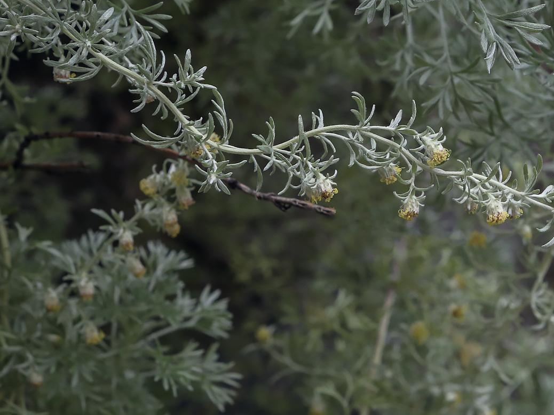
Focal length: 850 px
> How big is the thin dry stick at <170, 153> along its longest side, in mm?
Approx. 85 mm.
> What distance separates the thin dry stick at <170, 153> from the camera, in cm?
Approx. 23.7 cm.
